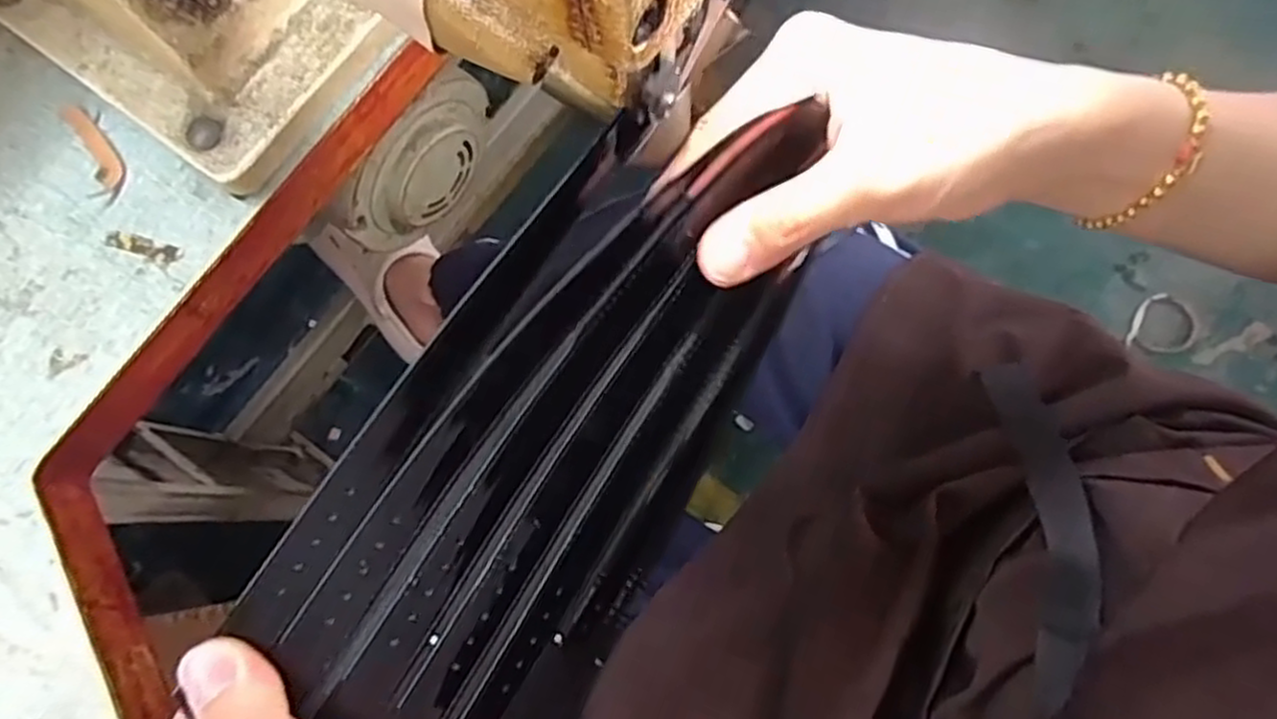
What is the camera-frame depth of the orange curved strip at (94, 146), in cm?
36.3
